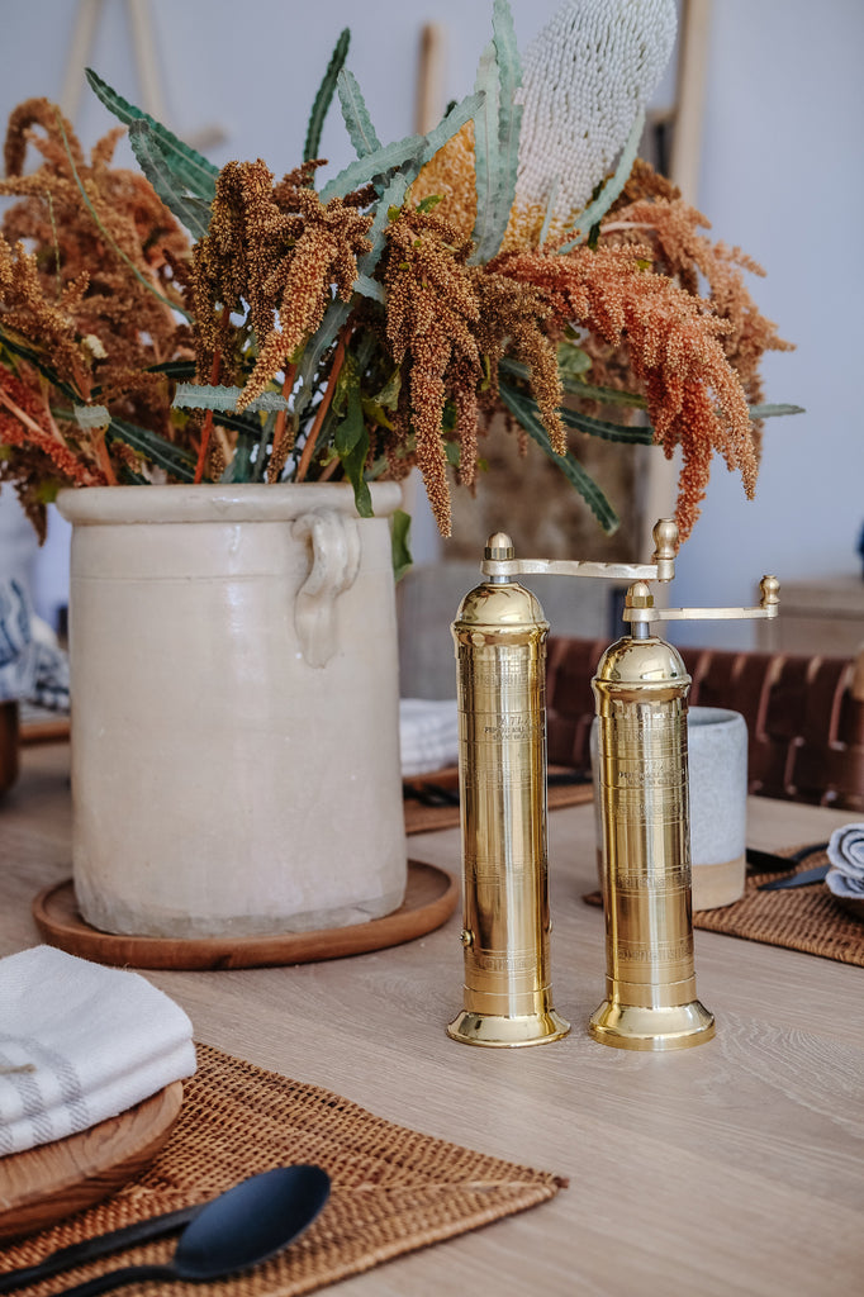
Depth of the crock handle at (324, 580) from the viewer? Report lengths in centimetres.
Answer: approx. 106.0 centimetres
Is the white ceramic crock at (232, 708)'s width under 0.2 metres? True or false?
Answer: true
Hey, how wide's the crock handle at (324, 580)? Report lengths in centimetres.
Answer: approx. 2.4 centimetres
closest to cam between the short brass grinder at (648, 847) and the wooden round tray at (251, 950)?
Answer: the short brass grinder
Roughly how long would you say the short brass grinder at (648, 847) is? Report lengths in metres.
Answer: approx. 0.211 metres
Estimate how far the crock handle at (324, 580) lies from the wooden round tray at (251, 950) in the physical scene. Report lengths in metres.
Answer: approx. 0.198 metres
